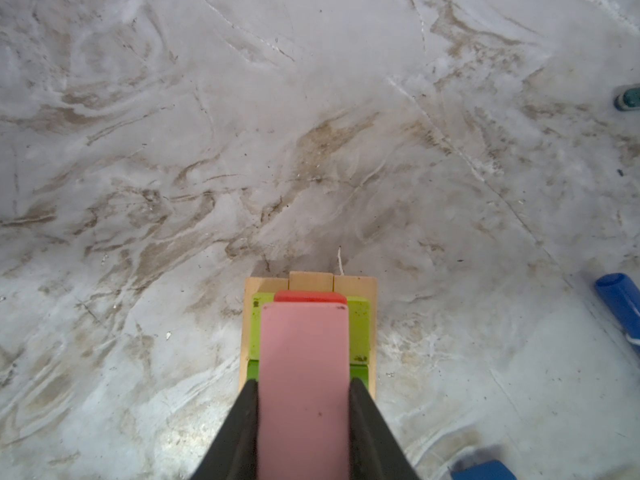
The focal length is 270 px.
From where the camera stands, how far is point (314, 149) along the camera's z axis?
17.4 centimetres

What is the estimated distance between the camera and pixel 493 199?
0.588ft

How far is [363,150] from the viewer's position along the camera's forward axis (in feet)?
0.579

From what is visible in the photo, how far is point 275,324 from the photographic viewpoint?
88 mm

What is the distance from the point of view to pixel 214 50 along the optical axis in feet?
0.576

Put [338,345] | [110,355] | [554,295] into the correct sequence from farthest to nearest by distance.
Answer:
[554,295] > [110,355] > [338,345]

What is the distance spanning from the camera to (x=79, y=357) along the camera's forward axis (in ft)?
0.506

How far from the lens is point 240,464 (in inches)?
2.58

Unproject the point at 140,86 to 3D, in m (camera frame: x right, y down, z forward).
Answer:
(-0.117, -0.093, 0.170)

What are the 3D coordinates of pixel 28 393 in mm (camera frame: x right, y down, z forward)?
(-172, 84, 151)

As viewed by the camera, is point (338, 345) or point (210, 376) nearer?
point (338, 345)

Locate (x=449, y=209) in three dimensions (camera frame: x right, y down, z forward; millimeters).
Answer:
(80, -18, 177)

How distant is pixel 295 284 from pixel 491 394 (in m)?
0.132

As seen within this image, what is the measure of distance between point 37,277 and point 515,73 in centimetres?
32.7

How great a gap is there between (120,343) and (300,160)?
15.0 centimetres

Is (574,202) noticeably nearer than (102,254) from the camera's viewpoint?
No

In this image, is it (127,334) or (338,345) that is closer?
(338,345)

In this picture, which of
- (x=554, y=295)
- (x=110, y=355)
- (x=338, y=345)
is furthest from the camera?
(x=554, y=295)

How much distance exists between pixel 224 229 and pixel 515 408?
20.0 centimetres

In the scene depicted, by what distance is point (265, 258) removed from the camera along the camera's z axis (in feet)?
0.547

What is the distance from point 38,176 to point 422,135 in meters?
0.245

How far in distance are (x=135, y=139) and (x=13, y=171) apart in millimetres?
78

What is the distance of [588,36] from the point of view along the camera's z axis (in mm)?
194
